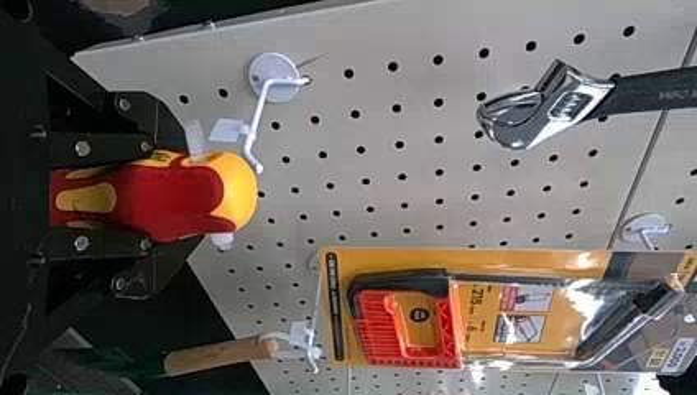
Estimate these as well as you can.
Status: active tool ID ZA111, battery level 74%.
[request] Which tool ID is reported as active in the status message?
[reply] ZA111
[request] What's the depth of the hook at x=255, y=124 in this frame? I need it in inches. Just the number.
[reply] 7.7
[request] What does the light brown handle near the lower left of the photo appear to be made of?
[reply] It appears to be wood.
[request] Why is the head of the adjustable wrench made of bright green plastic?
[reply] The head of the wrench is not green plastic; it is shiny, silver-coloured metal.
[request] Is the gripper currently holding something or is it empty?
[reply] The gripper is holding a red and yellow object between its black jaws.
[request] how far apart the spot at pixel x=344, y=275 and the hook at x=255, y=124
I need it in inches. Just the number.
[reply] 4.9
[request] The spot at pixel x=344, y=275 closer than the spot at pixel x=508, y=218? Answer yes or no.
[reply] yes
